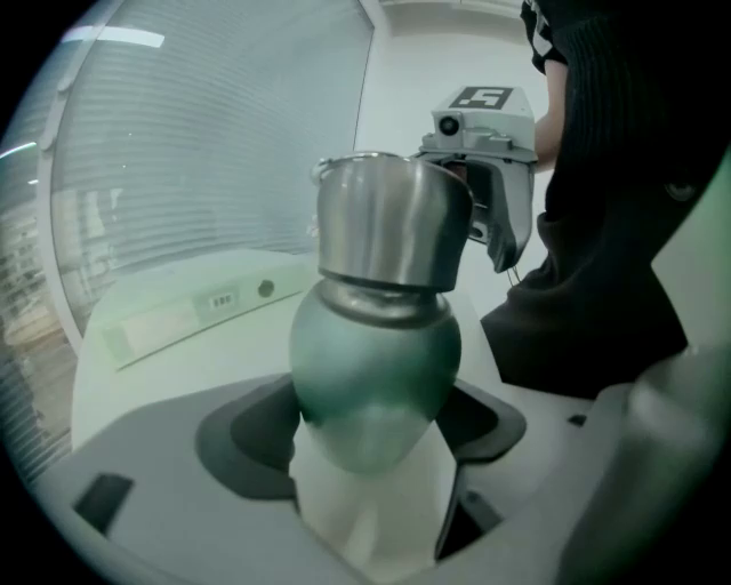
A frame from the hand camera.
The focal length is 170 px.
- estimated depth of the point at [452, 142]: 11.2 cm
- depth of the travel cup @ [375, 366]: 6.1 cm
- Distance (the travel cup @ [375, 366], the point at [368, 395]): 1.5 cm
- the point at [355, 233]/the point at [257, 229] closer to camera: The point at [355, 233]
